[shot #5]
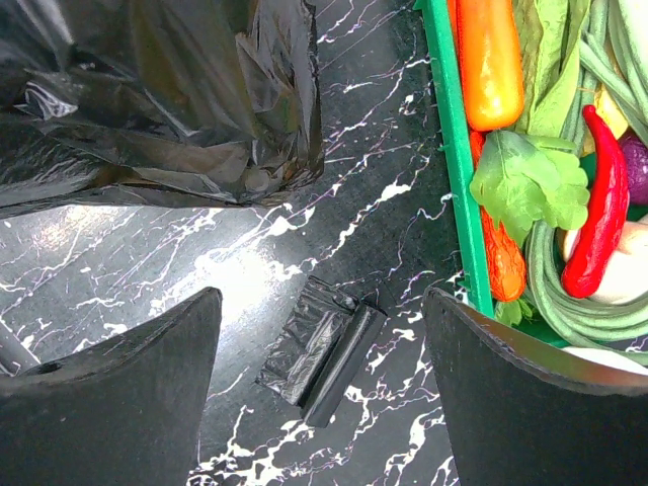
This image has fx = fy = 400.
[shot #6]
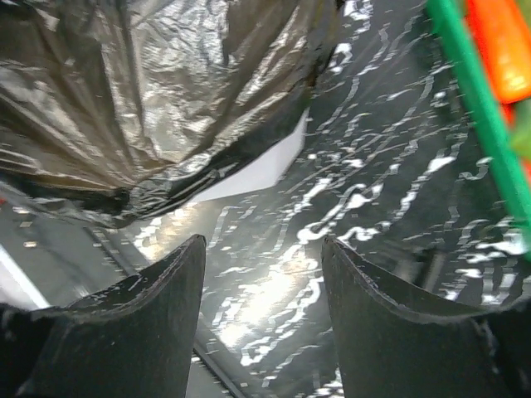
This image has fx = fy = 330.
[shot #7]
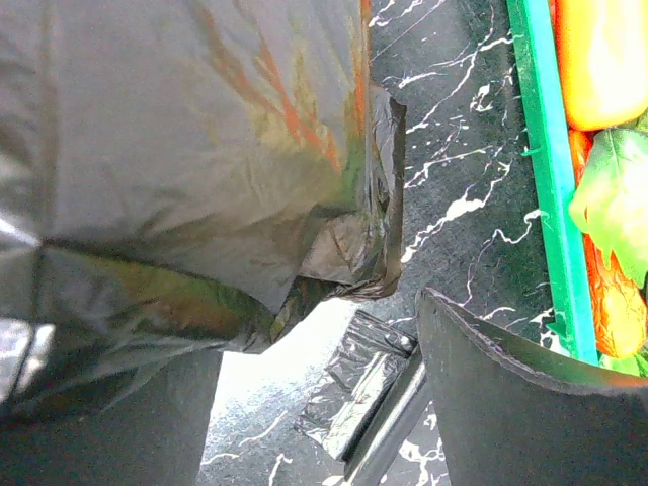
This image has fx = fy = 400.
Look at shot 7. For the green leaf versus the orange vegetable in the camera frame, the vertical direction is down.
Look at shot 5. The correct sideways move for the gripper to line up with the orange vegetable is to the right.
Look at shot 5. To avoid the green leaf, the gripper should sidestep left.
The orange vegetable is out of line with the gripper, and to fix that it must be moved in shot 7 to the left.
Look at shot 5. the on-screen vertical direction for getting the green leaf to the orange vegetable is up
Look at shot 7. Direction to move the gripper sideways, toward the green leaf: right.
